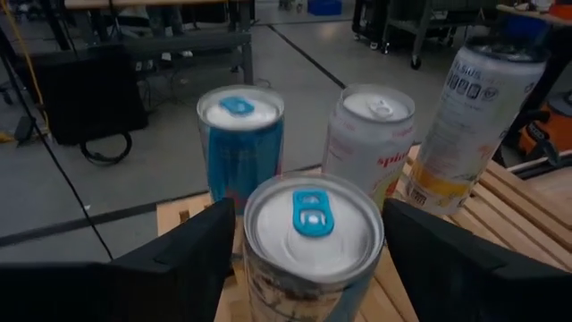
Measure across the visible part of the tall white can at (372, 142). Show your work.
True size ≈ 6.2 cm
Opposite edges: (328, 125), (407, 157)
Size in the image = √((407 - 328)² + (157 - 125)²) = 85 px
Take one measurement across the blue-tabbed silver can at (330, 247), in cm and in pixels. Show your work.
True size ≈ 4.6 cm
Opposite edges: (244, 247), (381, 247)
Size in the image = 381 - 244 = 137 px
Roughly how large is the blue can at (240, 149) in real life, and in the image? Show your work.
True size ≈ 8.5 cm
Opposite edges: (240, 85), (240, 215)
Size in the image = 215 - 85 = 130 px
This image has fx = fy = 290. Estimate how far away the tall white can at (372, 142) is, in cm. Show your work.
Distance = focal length · true size / size in the image = 290 · 6.2 / 85 = 21.2 cm
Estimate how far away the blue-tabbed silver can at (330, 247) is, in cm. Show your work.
Distance = focal length · true size / size in the image = 290 · 4.6 / 137 = 9.7 cm
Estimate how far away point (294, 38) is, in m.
4.127
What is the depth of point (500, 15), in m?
2.701
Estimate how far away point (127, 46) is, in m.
2.164
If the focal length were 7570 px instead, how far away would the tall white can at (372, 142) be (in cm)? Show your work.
Distance = focal length · true size / size in the image = 7570 · 6.2 / 85 = 552.2 cm
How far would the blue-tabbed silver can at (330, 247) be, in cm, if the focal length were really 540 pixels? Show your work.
Distance = focal length · true size / size in the image = 540 · 4.6 / 137 = 18.1 cm
